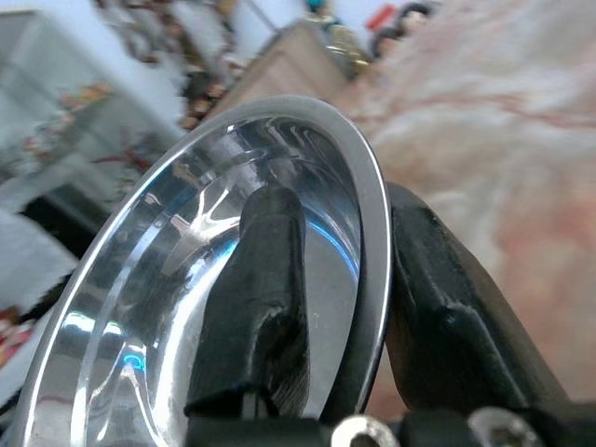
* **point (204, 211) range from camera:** 6.5 in
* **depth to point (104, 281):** 6.2 in
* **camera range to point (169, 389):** 5.9 in
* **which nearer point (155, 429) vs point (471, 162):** Point (155, 429)
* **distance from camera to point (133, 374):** 6.0 in
